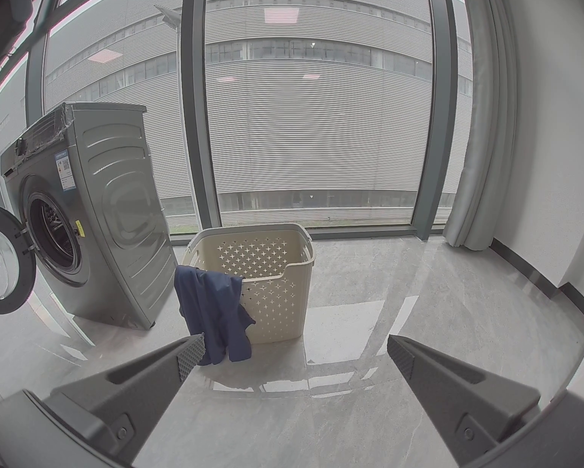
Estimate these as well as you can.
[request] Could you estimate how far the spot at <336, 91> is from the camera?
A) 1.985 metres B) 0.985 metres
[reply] B
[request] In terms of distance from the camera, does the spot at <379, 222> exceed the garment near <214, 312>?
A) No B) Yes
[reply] B
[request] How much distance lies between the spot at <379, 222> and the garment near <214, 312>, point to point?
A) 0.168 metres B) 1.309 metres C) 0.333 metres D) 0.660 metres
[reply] B
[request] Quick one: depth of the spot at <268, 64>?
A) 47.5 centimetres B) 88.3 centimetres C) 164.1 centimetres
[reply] B
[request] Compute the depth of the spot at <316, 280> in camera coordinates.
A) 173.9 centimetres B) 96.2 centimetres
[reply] B
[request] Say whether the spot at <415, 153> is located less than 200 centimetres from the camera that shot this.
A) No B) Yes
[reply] B
